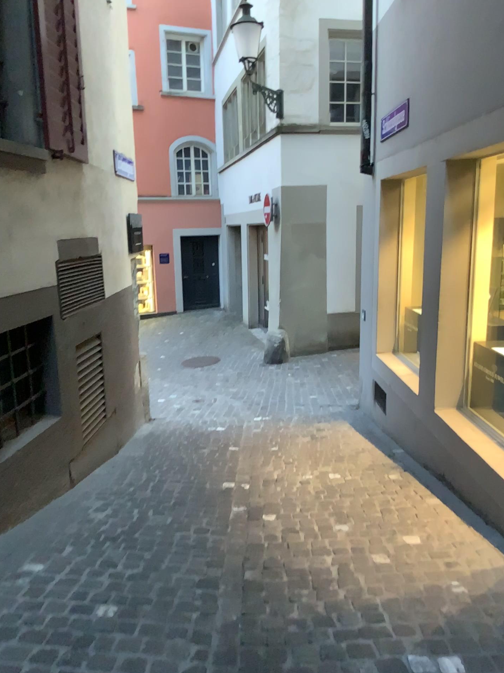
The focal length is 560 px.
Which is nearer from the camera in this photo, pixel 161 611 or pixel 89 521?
pixel 161 611

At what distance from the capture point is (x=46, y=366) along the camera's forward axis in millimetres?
3708

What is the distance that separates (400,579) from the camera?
8.52ft

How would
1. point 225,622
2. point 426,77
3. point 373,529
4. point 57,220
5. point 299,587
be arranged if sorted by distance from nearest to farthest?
point 225,622
point 299,587
point 373,529
point 57,220
point 426,77

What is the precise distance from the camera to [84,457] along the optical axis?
4202 millimetres

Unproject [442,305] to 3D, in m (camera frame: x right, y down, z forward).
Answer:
(1.36, -0.22, 4.03)

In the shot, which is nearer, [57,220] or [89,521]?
[89,521]

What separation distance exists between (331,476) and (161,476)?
1.25 meters

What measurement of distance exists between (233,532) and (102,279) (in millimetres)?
2354

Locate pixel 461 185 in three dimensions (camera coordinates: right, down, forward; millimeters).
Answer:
(1412, -1012, 3796)

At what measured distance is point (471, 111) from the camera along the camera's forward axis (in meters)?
3.24

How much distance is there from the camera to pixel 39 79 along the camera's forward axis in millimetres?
3469

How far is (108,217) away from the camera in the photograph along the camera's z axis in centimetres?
467

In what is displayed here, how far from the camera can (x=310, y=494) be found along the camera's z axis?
12.4ft

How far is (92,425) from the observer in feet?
14.4

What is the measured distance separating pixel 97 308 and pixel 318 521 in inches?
93.1

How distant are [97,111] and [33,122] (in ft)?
3.38

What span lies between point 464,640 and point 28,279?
9.27 ft

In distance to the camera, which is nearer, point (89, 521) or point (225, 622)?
point (225, 622)

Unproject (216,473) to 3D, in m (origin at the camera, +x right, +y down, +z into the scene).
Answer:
(-0.26, 1.04, 4.29)

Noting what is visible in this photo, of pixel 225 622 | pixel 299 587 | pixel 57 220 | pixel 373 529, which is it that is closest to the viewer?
pixel 225 622

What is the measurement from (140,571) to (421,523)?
1580mm

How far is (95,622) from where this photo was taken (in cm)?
225
